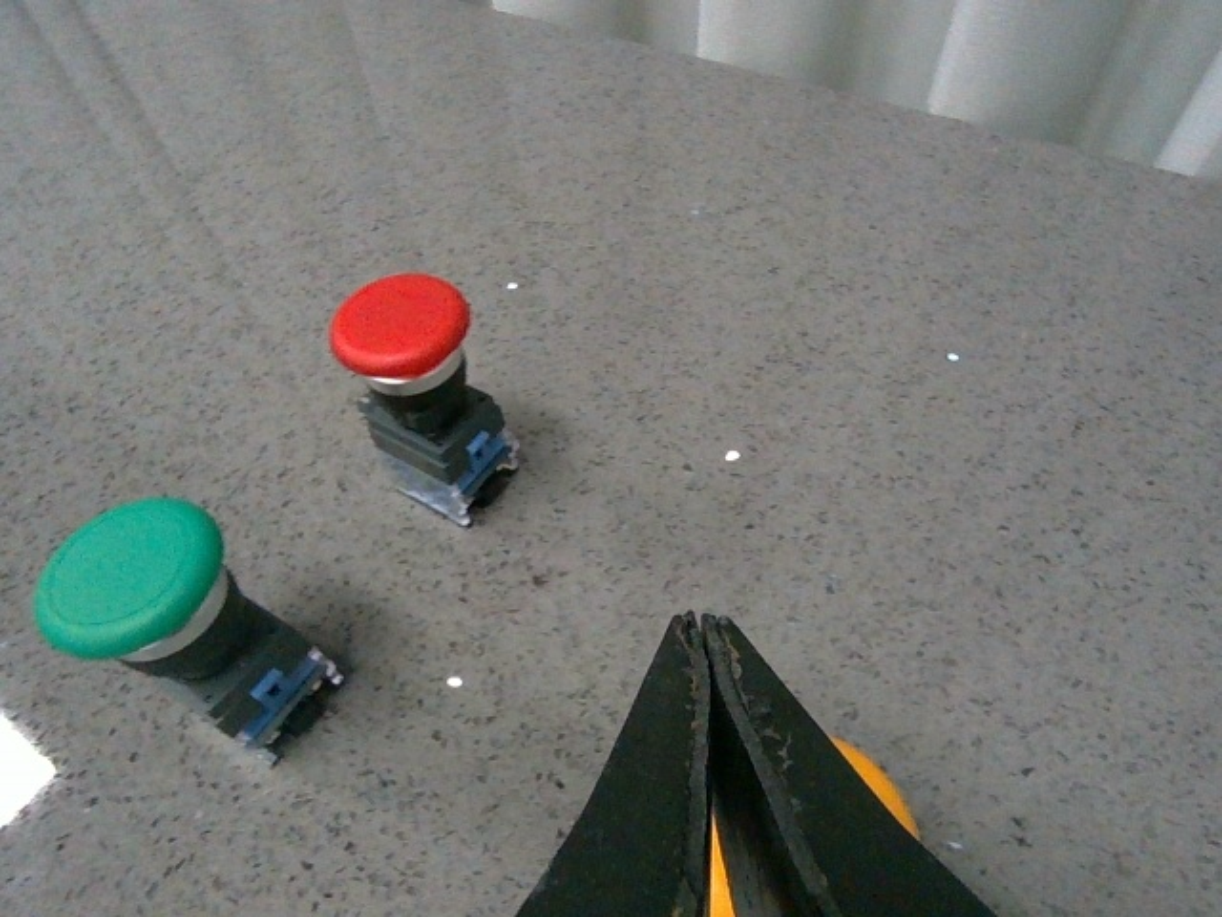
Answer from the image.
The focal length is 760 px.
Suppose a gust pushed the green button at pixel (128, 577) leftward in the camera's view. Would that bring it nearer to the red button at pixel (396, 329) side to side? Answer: no
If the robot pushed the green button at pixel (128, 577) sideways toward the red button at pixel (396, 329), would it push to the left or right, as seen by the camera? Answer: right
